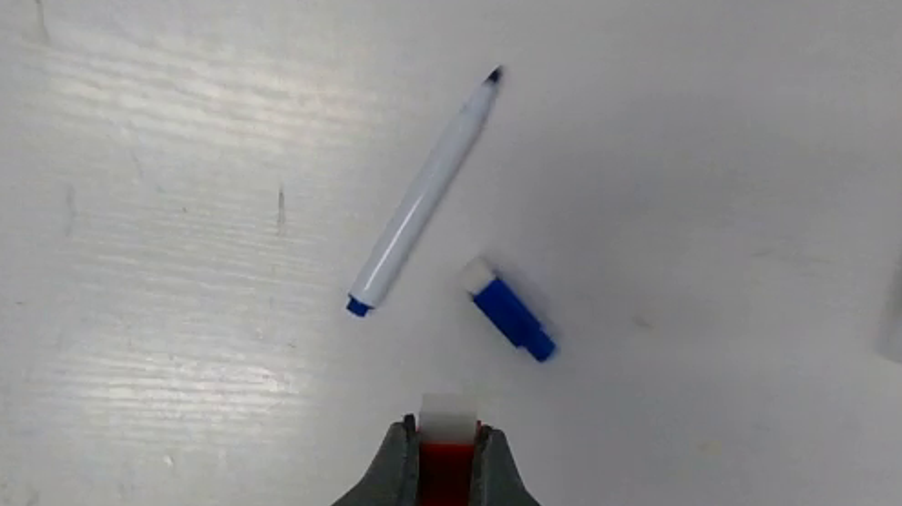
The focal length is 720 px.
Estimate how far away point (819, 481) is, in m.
0.278
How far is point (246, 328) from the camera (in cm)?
23.7
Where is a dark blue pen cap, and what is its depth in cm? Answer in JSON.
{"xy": [511, 310], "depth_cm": 23.4}
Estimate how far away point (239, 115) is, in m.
0.219
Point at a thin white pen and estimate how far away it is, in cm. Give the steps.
Position in the image: (425, 192)
Edges: (357, 311), (500, 66)
Apparent span = √((500 - 357)² + (311 - 66)²) = 284 px
Actual span ≈ 9.0 cm
Depth = focal length · actual span / apparent span = 720 · 9.0 / 284 = 22.8 cm
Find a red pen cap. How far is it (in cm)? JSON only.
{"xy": [443, 485], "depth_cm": 10.9}
